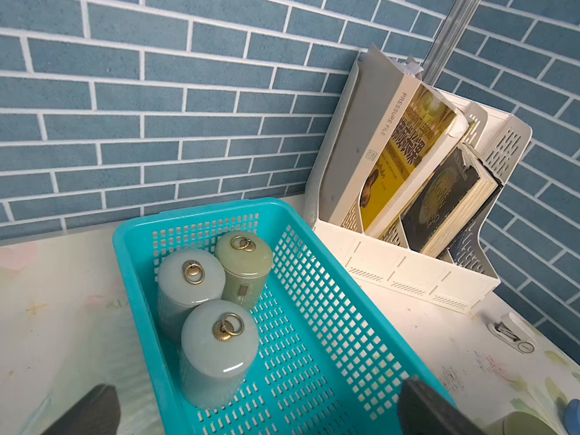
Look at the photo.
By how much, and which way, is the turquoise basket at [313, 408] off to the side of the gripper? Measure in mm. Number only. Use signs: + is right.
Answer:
68
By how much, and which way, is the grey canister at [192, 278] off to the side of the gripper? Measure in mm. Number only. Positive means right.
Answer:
-75
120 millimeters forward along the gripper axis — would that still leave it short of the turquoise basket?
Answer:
Yes
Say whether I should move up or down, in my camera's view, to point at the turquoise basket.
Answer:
down
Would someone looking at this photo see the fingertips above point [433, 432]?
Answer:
Yes
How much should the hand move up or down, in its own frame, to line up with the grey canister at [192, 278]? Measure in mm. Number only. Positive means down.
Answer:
123
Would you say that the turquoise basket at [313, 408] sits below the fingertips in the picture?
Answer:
Yes
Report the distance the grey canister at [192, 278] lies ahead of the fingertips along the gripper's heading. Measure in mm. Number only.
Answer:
214
